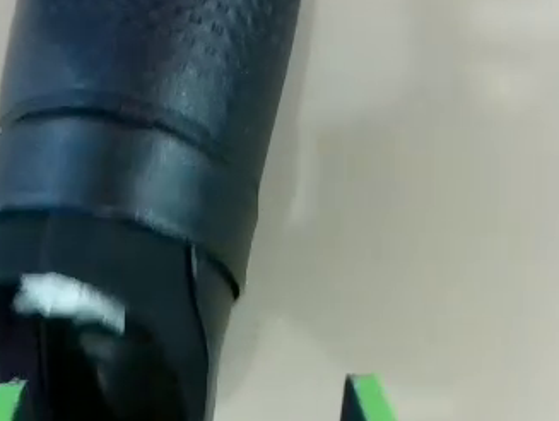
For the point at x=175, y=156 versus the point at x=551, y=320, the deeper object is the point at x=551, y=320.
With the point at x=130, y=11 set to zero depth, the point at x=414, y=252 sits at 8 cm.
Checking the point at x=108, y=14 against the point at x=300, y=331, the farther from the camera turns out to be the point at x=300, y=331.
